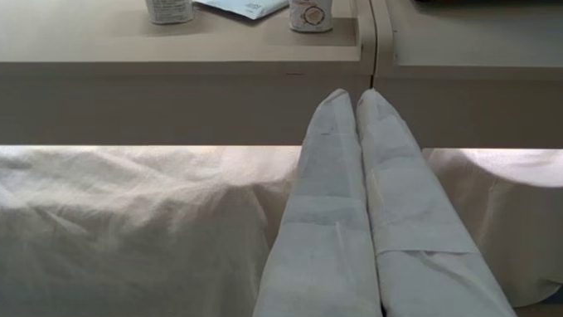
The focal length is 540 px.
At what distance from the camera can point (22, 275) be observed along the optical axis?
32.97 inches

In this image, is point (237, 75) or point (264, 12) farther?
point (264, 12)

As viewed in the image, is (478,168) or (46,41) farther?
(478,168)

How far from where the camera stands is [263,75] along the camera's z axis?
50.1 centimetres

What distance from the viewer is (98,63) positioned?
499mm

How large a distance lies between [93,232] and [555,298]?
0.716 m

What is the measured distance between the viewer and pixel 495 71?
0.486 m

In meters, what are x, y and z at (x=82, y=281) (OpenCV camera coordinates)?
(-0.296, 0.183, 0.826)

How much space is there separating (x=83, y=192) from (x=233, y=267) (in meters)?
0.254

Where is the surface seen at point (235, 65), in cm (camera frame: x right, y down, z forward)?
(-4.2, -8.5, 49.7)

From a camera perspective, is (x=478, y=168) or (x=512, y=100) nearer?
(x=512, y=100)

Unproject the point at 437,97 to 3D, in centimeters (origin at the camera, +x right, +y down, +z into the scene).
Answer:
(14.9, -5.8, 50.9)

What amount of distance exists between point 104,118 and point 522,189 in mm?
547

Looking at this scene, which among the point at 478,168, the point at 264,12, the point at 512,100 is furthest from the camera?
the point at 478,168

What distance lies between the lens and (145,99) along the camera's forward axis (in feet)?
1.726

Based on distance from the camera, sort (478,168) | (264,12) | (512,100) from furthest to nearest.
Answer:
(478,168)
(264,12)
(512,100)

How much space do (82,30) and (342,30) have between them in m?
0.262

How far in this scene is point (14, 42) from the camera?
0.534 m

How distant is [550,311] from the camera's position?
0.834m

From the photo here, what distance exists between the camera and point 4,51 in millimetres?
518

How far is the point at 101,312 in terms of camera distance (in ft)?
2.748

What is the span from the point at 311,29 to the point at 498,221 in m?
0.417

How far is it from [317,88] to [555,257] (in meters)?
0.502
